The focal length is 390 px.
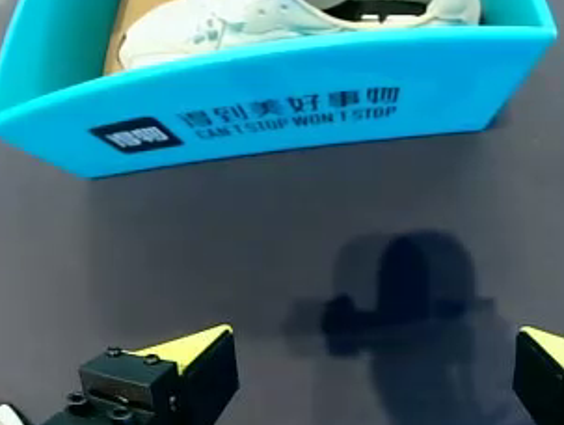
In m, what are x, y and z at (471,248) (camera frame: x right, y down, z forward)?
(0.144, 0.029, 0.275)

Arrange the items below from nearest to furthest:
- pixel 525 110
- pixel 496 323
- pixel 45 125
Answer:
pixel 45 125 < pixel 496 323 < pixel 525 110

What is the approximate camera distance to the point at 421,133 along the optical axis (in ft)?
0.956

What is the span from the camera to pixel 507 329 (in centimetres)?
25.8

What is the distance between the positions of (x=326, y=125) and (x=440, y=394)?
0.220 meters

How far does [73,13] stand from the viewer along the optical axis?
30.5 cm

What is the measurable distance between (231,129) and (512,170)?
0.731 ft

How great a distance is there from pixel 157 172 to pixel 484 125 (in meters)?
0.280

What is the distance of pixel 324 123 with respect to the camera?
26.5cm

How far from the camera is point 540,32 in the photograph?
15.4cm

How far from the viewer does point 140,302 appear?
1.051 ft

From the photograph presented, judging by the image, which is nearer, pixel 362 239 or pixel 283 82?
pixel 283 82

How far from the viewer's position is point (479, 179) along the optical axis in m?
0.281

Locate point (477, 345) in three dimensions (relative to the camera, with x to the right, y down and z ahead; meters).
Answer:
(0.145, 0.106, 0.262)

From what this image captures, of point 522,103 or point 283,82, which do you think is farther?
point 522,103

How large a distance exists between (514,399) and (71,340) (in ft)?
1.303

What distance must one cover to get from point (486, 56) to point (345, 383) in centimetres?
24.6

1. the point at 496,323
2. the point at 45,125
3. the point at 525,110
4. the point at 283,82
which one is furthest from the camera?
the point at 525,110

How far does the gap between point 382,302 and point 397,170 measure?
10.4cm

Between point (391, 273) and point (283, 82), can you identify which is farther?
point (391, 273)

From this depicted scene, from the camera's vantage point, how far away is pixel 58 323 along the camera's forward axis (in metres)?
0.336

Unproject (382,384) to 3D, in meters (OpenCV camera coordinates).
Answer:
(0.070, 0.133, 0.272)

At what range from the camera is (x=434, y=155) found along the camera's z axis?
29.2cm
